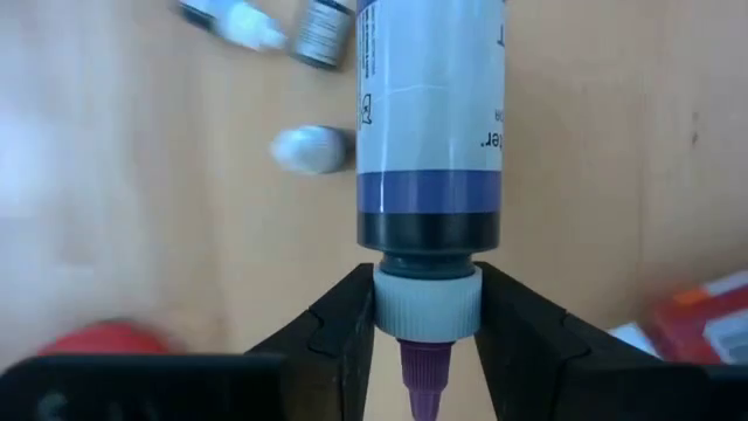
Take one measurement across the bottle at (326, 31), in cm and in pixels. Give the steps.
Actual size ≈ 1.8 cm
Edge pixels: (300, 23), (347, 38)
Apparent size = √((347 - 300)² + (38 - 23)²) = 49 px
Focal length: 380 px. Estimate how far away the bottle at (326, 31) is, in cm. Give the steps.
Distance = focal length × actual size / apparent size = 380 × 1.8 / 49 = 14.0 cm
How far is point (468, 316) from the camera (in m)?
0.08
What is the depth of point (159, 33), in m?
0.18
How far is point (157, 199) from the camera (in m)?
0.20
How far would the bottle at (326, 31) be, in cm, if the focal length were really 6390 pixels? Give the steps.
Distance = focal length × actual size / apparent size = 6390 × 1.8 / 49 = 234.7 cm
